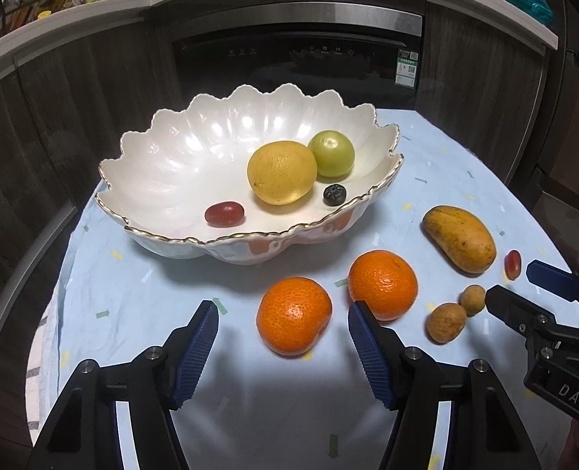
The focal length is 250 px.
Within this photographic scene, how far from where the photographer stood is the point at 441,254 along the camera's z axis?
18.5cm

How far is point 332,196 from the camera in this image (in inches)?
8.24

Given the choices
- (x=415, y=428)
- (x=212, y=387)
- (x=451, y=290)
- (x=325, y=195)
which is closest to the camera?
(x=415, y=428)

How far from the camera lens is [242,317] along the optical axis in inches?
6.13

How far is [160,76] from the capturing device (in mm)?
494

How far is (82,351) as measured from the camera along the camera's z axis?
12.3 cm

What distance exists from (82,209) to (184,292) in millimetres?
435

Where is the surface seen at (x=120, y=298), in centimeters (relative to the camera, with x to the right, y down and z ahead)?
(-13.3, 5.0, 15.9)

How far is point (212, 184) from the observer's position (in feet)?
0.81

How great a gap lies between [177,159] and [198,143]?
35mm

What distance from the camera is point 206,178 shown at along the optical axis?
25.6 centimetres

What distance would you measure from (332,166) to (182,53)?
21.89 inches

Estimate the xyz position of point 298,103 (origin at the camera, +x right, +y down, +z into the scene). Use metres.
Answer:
(0.013, -0.172, 0.294)

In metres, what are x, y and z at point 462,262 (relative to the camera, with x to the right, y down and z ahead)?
(0.138, 0.021, 0.162)

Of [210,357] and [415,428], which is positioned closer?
[415,428]

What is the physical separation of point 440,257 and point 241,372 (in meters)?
0.18

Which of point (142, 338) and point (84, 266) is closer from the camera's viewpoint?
point (142, 338)

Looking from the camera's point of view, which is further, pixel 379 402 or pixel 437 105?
pixel 437 105

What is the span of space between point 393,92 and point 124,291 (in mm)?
570

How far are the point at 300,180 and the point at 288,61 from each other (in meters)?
0.42

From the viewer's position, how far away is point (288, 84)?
293mm

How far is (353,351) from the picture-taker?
137 millimetres

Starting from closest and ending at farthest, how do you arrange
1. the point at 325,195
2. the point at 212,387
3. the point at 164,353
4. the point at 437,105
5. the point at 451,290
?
1. the point at 164,353
2. the point at 212,387
3. the point at 451,290
4. the point at 325,195
5. the point at 437,105
